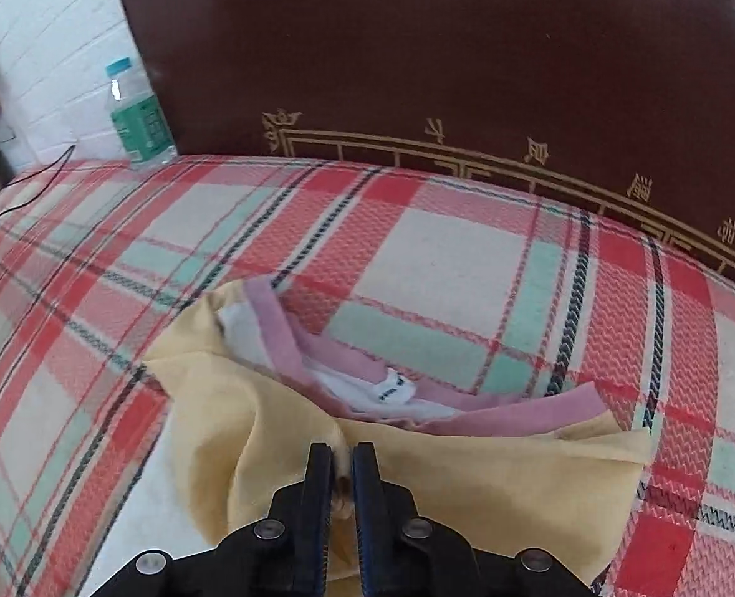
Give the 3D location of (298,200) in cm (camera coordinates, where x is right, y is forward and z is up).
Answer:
(-4.9, 27.2, 7.2)

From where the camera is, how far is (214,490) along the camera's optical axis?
0.411 ft

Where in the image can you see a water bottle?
(139,117)

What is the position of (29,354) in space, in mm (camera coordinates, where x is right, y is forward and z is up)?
(-271, 219, -33)

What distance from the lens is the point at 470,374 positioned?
0.544 feet

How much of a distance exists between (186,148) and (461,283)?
38.2cm

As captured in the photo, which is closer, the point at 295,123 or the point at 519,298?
the point at 519,298

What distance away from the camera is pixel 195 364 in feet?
0.528

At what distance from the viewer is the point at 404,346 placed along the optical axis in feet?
0.591

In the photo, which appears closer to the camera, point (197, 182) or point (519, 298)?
point (519, 298)

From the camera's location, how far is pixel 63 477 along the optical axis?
0.487 feet

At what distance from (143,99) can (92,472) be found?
0.407m

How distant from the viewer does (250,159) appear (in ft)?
1.132

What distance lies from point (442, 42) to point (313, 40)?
3.96 inches

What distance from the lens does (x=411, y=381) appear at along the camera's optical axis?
0.548ft

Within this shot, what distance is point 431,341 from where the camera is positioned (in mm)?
180

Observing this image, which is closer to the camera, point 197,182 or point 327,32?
point 327,32

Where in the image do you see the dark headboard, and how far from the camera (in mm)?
(467, 42), 204 mm

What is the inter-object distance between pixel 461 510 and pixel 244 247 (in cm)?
20.5
